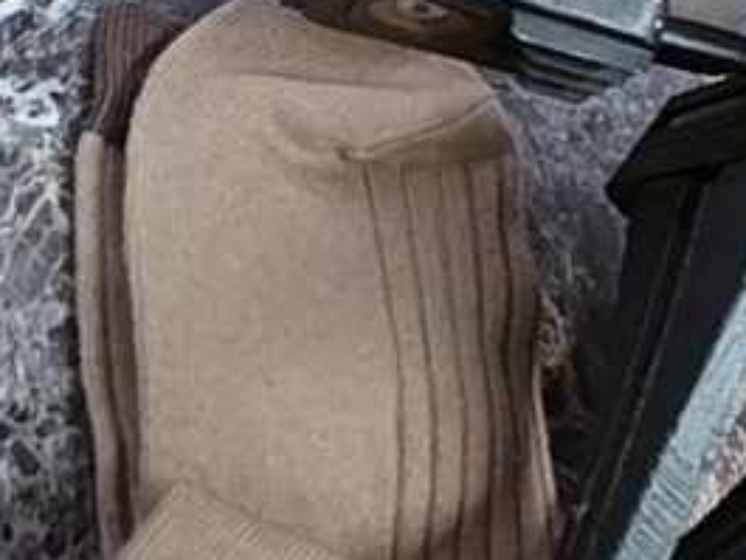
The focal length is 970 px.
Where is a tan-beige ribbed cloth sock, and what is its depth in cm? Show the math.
Pixel: (313, 302)
Opposite edges: (96, 439), (537, 398)
Span in pixels = sqrt((537 - 96)^2 + (439 - 398)^2) = 443 px
Actual span: about 7.7 cm
Depth = focal length * actual span / span in pixels = 970 * 7.7 / 443 = 16.9 cm
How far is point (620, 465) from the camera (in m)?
0.133
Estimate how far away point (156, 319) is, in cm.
15.1
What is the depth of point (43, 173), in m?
0.162
